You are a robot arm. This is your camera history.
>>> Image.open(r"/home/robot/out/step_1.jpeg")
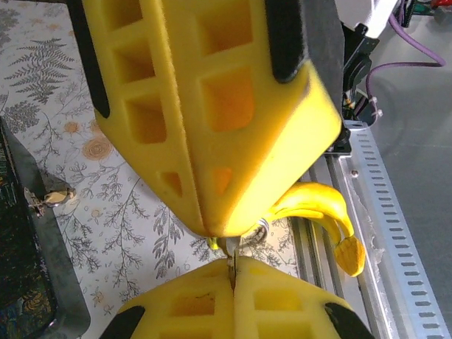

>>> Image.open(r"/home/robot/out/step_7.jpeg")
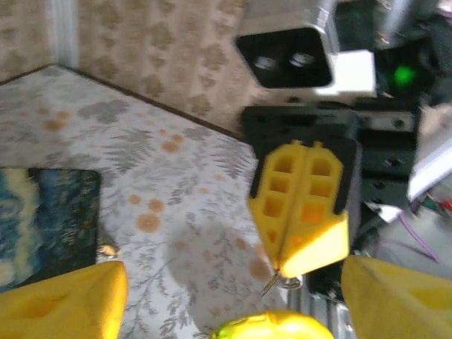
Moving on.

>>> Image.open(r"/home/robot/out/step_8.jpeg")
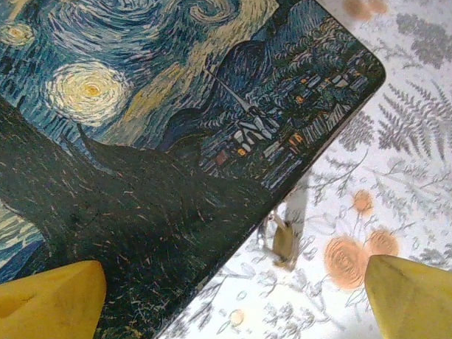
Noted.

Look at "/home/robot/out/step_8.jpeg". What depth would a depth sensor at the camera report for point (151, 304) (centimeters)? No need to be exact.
10 centimetres
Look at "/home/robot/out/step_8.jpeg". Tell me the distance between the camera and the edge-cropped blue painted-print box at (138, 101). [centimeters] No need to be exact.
13 centimetres
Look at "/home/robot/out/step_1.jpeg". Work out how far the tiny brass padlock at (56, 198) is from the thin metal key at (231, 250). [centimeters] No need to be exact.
31 centimetres
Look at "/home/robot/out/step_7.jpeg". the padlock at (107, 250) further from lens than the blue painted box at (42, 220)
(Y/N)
Y
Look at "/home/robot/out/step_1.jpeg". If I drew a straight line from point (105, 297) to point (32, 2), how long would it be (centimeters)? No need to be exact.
58 centimetres
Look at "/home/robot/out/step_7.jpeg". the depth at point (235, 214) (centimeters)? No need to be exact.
56 centimetres
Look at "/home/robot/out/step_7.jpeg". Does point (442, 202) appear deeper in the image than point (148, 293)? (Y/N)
Y
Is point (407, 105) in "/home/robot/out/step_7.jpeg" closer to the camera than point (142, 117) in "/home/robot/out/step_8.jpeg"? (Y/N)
N
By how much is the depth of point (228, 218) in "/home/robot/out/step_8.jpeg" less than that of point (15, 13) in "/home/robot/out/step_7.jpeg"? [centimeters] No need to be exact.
51 centimetres
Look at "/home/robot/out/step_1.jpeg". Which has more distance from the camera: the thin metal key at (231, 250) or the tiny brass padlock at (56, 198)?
The tiny brass padlock
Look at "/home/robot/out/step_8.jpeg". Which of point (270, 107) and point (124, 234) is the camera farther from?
Point (270, 107)
